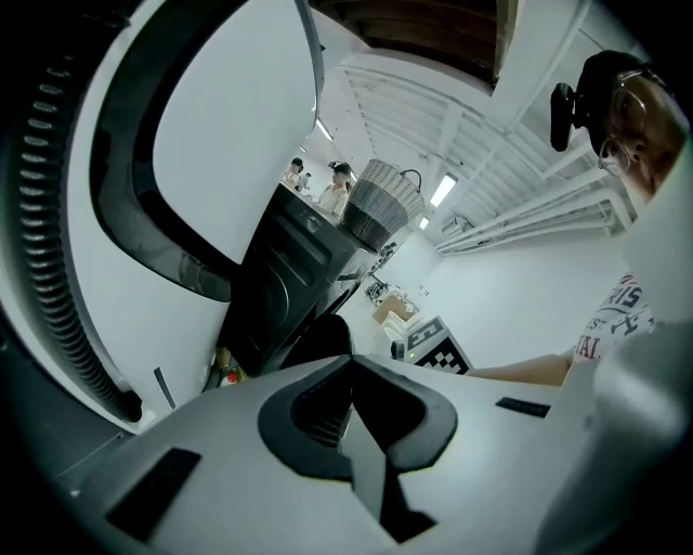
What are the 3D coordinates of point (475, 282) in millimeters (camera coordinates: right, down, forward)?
(2071, 98, 2240)

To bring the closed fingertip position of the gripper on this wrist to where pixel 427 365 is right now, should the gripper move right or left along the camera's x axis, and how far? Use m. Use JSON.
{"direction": "right", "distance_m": 0.077}

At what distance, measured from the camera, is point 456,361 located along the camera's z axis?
0.147m

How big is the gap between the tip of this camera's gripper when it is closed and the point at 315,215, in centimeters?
46.2

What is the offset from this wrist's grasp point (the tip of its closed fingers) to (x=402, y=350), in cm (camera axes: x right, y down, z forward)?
(6.7, 4.8, 9.6)

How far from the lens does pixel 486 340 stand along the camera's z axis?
4.134ft

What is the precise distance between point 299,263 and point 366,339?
221.6 centimetres

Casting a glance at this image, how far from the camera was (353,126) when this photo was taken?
8.877 feet

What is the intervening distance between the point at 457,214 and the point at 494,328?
2822 mm

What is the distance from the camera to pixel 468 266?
292.1cm

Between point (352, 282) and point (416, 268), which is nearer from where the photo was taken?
point (352, 282)

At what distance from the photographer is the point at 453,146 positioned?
5.323 feet

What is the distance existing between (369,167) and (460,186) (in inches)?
88.79

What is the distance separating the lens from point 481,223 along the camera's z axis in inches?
103.83

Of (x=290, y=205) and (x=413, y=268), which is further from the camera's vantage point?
(x=413, y=268)

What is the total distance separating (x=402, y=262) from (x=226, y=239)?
526.9cm

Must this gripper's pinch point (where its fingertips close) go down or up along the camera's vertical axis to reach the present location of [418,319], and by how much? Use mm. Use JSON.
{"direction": "down", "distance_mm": 694}

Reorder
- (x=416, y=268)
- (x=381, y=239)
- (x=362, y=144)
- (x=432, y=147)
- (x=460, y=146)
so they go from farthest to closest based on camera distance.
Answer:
1. (x=416, y=268)
2. (x=362, y=144)
3. (x=432, y=147)
4. (x=460, y=146)
5. (x=381, y=239)

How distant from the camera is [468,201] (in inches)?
95.22

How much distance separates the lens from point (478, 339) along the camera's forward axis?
138.0 centimetres

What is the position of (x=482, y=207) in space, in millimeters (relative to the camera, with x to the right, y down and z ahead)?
(2331, -1187, 2227)

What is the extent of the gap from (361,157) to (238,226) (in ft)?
16.747

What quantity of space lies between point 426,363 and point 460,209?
3.829 metres

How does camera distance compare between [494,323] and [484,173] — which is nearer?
[494,323]

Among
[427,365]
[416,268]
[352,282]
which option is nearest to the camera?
[427,365]

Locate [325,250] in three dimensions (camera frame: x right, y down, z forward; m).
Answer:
(-0.066, -0.077, 0.487)

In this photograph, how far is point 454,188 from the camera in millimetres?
2272
